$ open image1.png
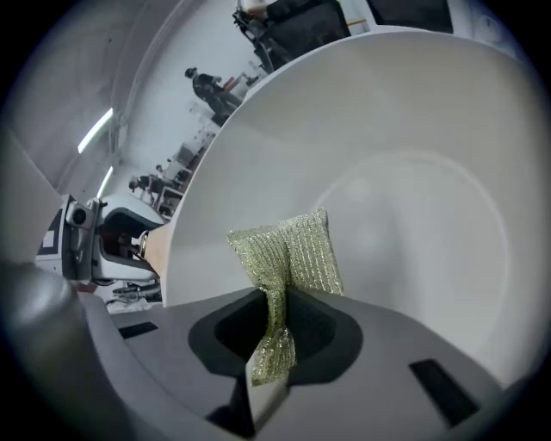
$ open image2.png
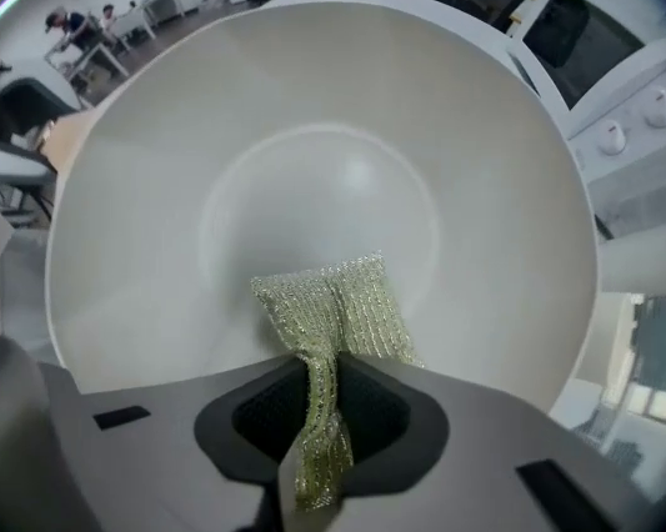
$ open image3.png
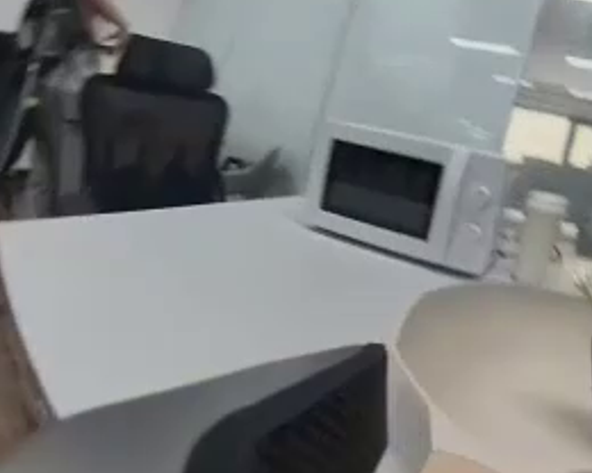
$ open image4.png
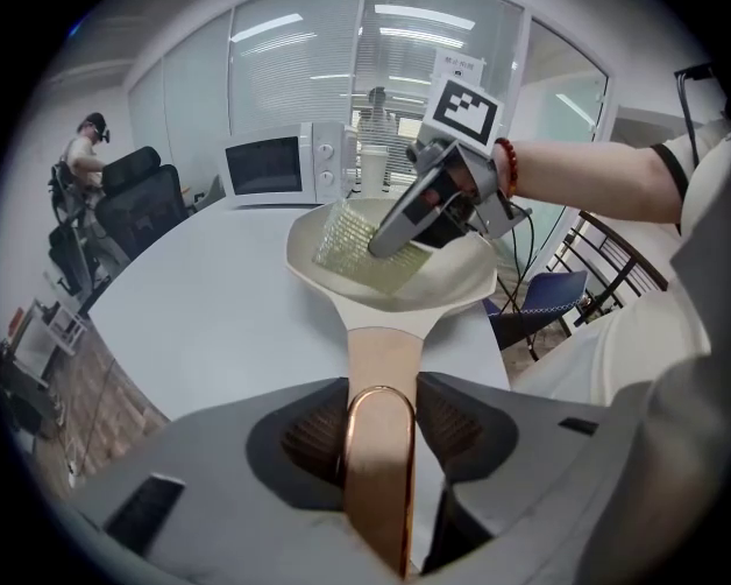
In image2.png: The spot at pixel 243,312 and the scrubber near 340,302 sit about 64 millimetres from each other.
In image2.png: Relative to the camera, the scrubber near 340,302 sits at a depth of 114 millimetres.
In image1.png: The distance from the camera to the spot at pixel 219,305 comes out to 66 millimetres.
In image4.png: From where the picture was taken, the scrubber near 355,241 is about 182 millimetres away.
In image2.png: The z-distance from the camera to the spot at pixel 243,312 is 116 millimetres.
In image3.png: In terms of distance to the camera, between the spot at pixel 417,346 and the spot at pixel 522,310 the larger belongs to the spot at pixel 522,310.
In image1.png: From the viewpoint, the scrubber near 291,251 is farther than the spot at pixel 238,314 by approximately 50 millimetres.
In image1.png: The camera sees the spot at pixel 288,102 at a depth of 86 millimetres.
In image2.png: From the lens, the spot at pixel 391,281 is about 121 millimetres away.
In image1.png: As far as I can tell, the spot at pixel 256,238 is 109 millimetres from the camera.
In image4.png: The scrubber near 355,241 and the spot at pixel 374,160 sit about 424 millimetres from each other.
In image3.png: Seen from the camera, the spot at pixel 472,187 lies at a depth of 564 millimetres.
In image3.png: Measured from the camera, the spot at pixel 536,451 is 243 millimetres away.
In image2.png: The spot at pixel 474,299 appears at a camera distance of 119 millimetres.
